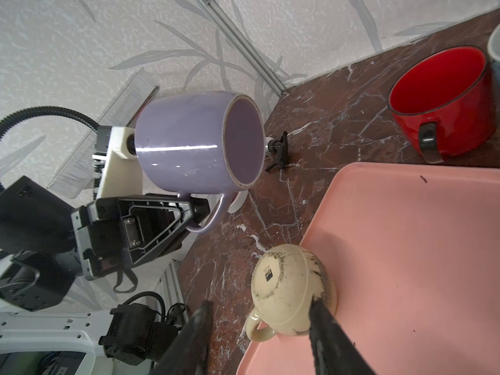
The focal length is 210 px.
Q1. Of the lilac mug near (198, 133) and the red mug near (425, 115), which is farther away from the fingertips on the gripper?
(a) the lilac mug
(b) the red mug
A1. b

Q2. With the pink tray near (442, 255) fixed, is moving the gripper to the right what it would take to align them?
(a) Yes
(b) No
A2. a

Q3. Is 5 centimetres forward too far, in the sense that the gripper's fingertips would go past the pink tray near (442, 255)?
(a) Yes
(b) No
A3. b

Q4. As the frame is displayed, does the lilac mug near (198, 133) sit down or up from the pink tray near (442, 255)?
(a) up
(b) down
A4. a

